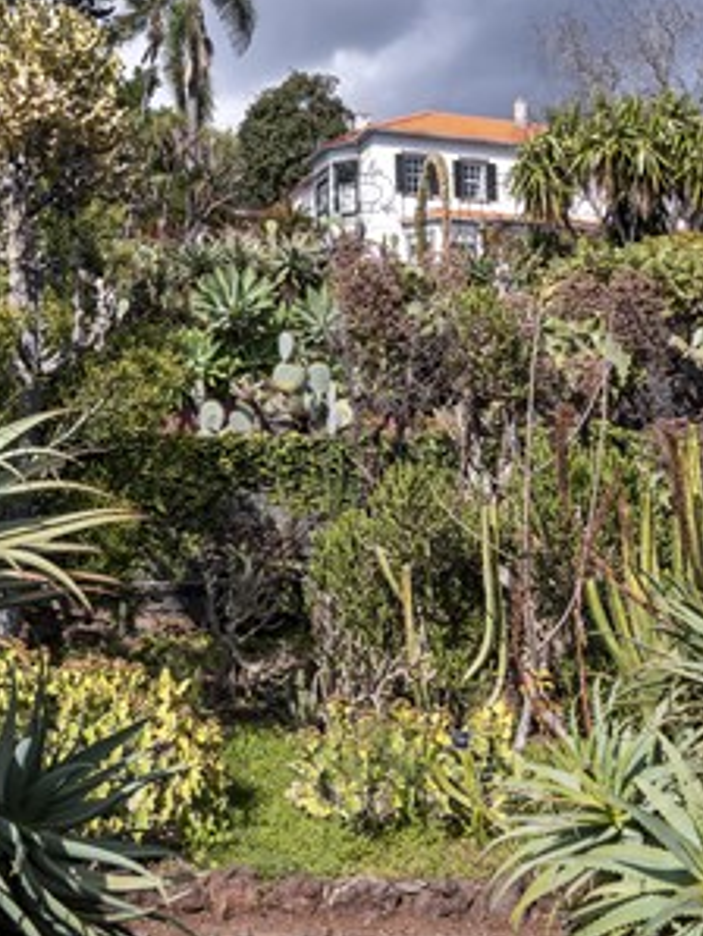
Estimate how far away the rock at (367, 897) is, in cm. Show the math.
Edge pixels: (324, 893), (400, 897)
Physical size ≈ 26.9 cm
Size in the image = √((400 − 324)² + (897 − 893)²) = 76 px
Focal length ≈ 1340 px
Depth = focal length × physical size ÷ size in the image = 1340 × 26.9 ÷ 76 = 474.3 cm
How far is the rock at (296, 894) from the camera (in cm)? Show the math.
Edge pixels: (268, 894), (323, 894)
Physical size ≈ 19.3 cm
Size in the image = 323 − 268 = 55 px
Depth = focal length × physical size ÷ size in the image = 1340 × 19.3 ÷ 55 = 470.2 cm
